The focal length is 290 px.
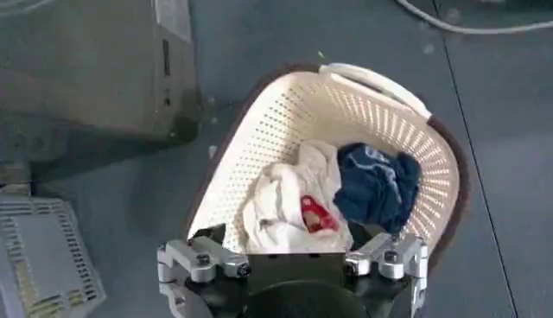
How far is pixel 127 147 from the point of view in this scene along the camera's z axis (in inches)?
26.89

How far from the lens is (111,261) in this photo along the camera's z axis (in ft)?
2.20

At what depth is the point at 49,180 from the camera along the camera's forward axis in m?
0.74

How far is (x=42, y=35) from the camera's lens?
1.146 feet

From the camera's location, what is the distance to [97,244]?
681 millimetres

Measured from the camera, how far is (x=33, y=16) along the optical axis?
340 millimetres

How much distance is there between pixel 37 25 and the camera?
1.130 feet

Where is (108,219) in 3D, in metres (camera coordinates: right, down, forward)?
(-0.406, 0.136, 0.682)

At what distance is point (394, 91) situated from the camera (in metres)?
0.30

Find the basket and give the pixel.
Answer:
(380, 112)

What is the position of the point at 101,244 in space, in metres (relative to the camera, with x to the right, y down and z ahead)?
(-0.422, 0.195, 0.680)
